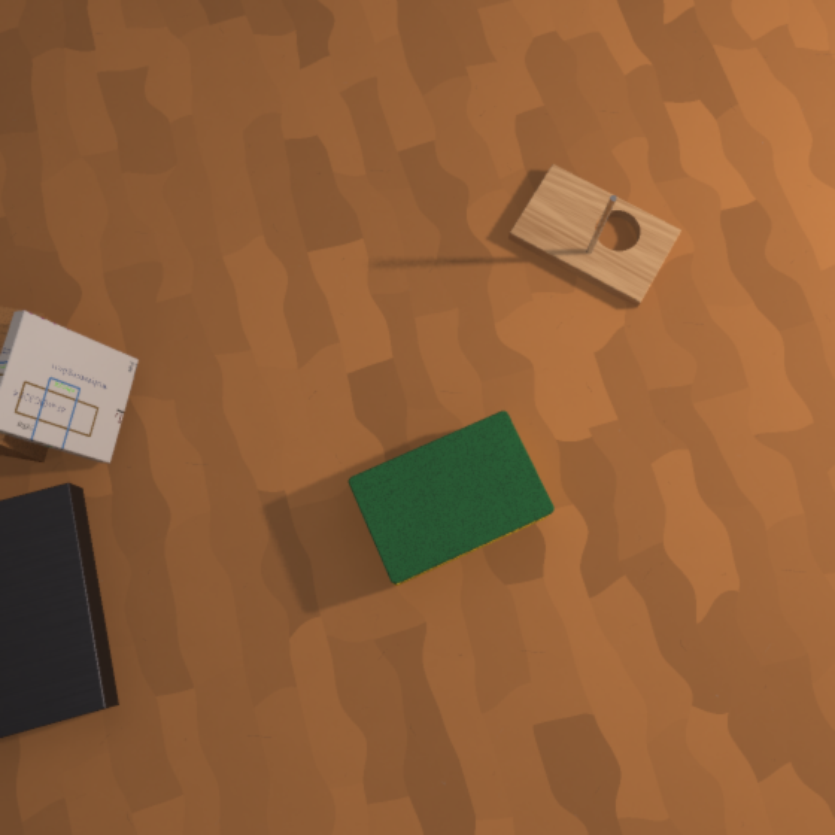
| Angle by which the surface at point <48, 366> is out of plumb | 34 deg |
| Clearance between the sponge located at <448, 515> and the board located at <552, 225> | 11.6 centimeters |
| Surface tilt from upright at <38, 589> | 90 deg |
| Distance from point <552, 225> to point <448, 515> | 21.4 centimeters |
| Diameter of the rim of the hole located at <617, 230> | 3.1 centimeters |
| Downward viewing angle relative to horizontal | 75 deg |
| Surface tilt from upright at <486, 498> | 90 deg |
